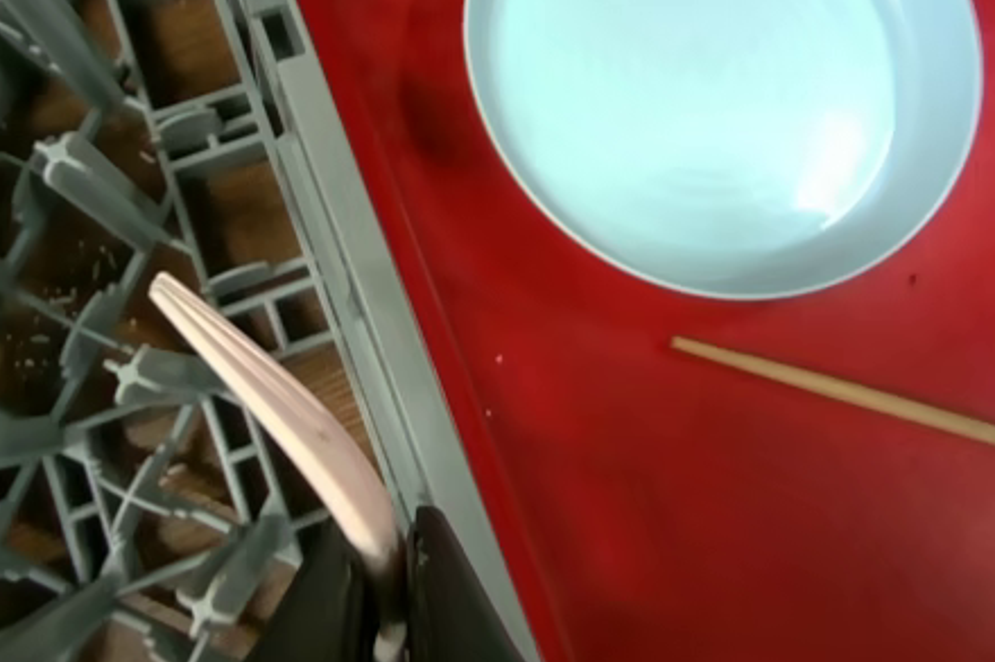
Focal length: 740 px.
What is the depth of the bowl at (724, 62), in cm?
26.7
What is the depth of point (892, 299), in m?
0.265
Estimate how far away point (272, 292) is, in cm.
23.9
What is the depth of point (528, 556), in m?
0.243
